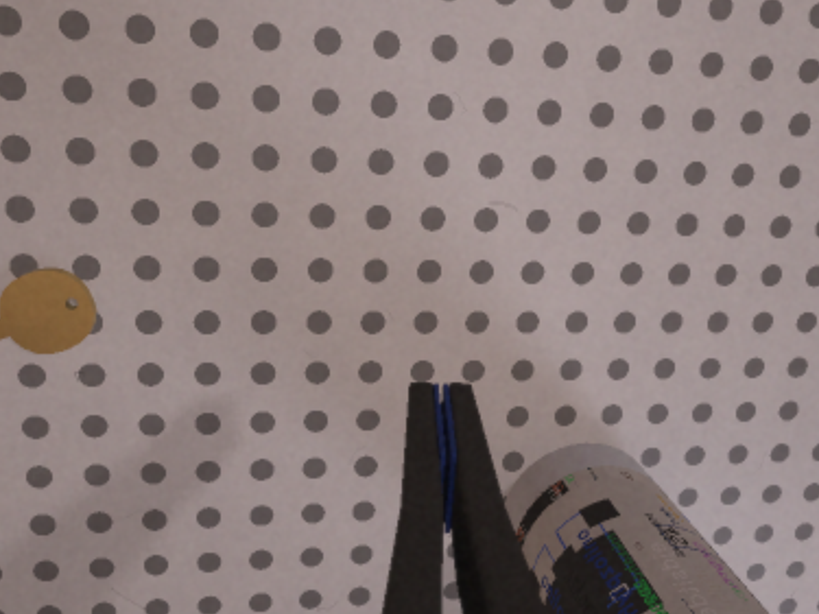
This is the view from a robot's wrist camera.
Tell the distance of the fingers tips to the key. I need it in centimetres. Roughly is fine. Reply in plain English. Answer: 15 cm from the fingertips.
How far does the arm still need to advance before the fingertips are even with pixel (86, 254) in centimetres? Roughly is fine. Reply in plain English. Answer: Approx. 8 cm.
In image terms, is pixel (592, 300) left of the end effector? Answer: No
